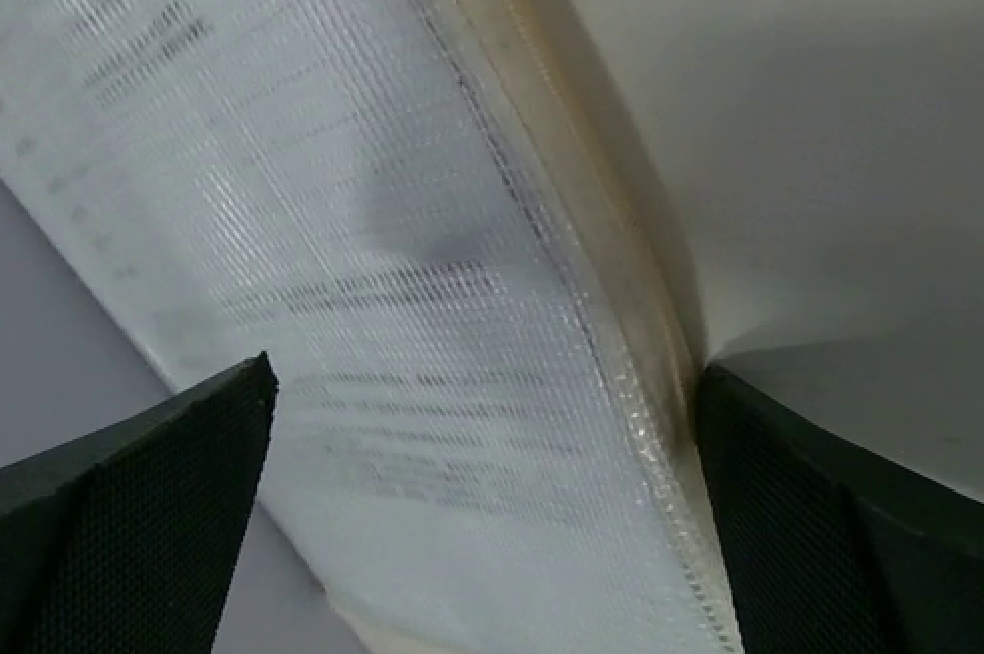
What's the lateral misalignment of the sleeve at 376,257 relative to the jaws? I need it in cm. Left 2.4 cm.
